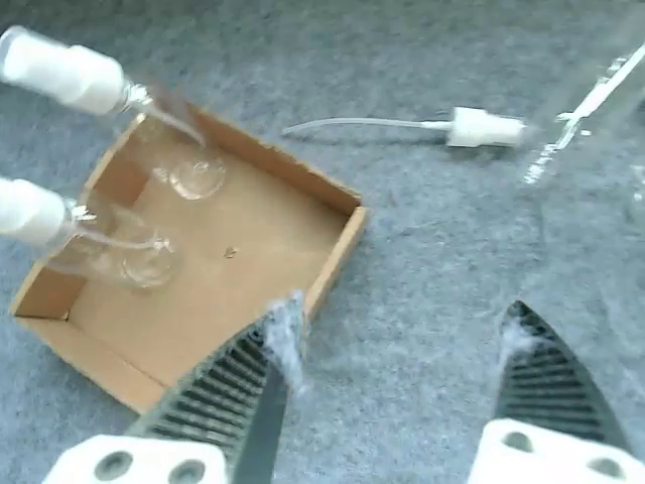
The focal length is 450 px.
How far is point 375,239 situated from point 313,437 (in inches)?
4.79

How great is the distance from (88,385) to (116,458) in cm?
25.2

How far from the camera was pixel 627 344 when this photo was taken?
0.817 feet

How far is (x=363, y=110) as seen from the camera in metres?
0.293

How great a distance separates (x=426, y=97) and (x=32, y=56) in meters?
0.212

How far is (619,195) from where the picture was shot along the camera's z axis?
0.262 meters

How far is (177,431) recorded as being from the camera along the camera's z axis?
0.084 meters

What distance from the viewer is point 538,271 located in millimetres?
262

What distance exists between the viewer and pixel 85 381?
293 mm

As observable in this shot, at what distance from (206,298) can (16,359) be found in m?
0.137

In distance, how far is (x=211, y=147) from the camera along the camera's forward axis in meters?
0.297

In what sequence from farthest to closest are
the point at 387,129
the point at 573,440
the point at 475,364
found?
the point at 387,129 → the point at 475,364 → the point at 573,440

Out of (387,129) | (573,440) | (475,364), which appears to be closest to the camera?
(573,440)

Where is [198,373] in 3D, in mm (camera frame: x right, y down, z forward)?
(-27, 28, 98)

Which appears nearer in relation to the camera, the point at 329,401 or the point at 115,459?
the point at 115,459

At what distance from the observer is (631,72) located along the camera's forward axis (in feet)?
0.891

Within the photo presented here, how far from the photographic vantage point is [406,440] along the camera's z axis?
0.258 meters

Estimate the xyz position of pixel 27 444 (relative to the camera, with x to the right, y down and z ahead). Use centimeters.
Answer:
(-18.9, 13.0, 29.2)

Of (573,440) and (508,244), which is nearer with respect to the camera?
(573,440)

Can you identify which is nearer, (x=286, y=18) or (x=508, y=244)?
(x=508, y=244)

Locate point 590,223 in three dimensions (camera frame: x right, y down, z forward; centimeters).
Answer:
(15.4, -1.1, 26.2)

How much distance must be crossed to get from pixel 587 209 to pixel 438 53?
0.131 m

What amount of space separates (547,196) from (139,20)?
0.991ft
